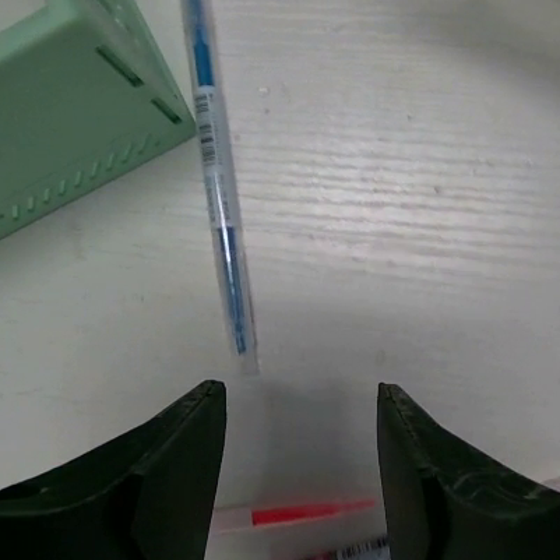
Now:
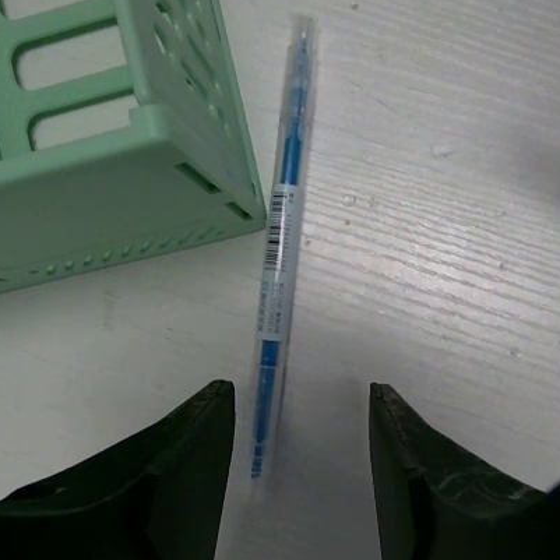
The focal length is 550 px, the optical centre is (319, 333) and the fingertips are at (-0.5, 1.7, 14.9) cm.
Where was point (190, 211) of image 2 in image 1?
[123, 116]
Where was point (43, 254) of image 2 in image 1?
[4, 192]
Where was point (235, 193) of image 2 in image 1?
[157, 87]
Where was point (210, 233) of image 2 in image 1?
[148, 146]
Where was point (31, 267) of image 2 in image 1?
out of view
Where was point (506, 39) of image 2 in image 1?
out of view
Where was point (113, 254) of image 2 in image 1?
[68, 186]
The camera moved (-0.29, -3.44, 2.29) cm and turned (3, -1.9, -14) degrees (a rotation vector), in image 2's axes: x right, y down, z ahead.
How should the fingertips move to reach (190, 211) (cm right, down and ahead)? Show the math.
Match in image 1: (123, 116)
Lens distortion: small
Without the rotation = (123, 116) rotated by (-3, 1.9, 14) degrees = (200, 113)
Shift in y = 113 - 211 = -98 px
Pixels from centre = 113 - 333 = -220 px
Depth = (focal length * move down - pixels from centre * move ahead) / shift = (550 * (-3.44) - (-220) * 2.29) / (-98) = (-1892 - (-503.8)) / (-98) = -1388.2 / (-98) = 14.2 cm
Right of the camera = (x - centre x) * depth / focal length = (190 - 319) * 14.2 / 550 = -3.3 cm
Down from the camera = (y - centre y) * depth / focal length = (211 - 333) * 14.2 / 550 = -3.1 cm
From the fingertips = (right, down, depth) - fingertips = (-3.3, -3.1, 14.2) - (-0.5, 1.7, 14.9) = (-2.8, -4.8, -0.7) cm
Would the fingertips close on that exact spot? no
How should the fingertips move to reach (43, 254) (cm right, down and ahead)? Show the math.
Match in image 1: (4, 192)
Lens distortion: small
Without the rotation = (4, 192) rotated by (-3, 1.9, 14) degrees = (70, 157)
Shift in y = 157 - 254 = -97 px
Pixels from centre = 157 - 333 = -176 px
Depth = (focal length * move down - pixels from centre * move ahead) / shift = (550 * (-3.44) - (-176) * 2.29) / (-97) = (-1892 - (-403.04)) / (-97) = -1488.96 / (-97) = 15.4 cm
Right of the camera = (x - centre x) * depth / focal length = (43 - 319) * 15.4 / 550 = -7.7 cm
Down from the camera = (y - centre y) * depth / focal length = (254 - 333) * 15.4 / 550 = -2.2 cm
From the fingertips = (right, down, depth) - fingertips = (-7.7, -2.2, 15.4) - (-0.5, 1.7, 14.9) = (-7.2, -3.9, 0.5) cm
Would the fingertips close on that exact spot? no
